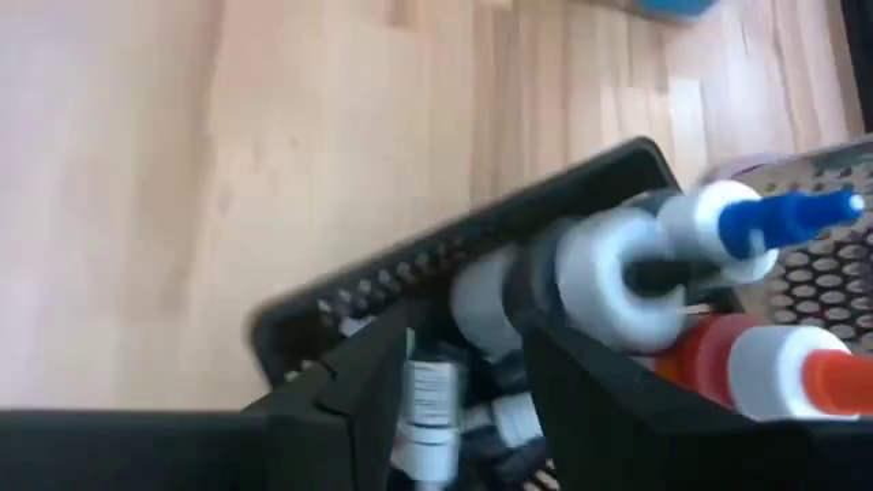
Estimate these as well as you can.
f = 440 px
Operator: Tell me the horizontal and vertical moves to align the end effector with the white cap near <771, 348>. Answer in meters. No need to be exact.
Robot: right: 0.07, down: 0.01
